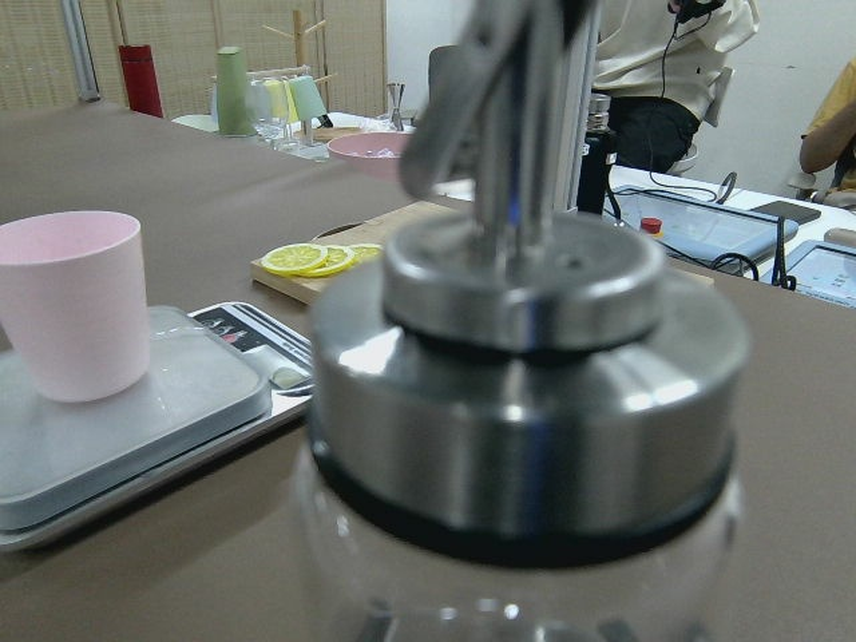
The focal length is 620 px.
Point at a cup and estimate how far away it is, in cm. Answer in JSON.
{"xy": [74, 301], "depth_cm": 28.9}
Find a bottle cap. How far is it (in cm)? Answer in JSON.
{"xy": [523, 335], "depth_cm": 22.6}
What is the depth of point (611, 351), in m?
0.244
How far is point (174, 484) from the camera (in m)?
0.327
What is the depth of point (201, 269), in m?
0.573
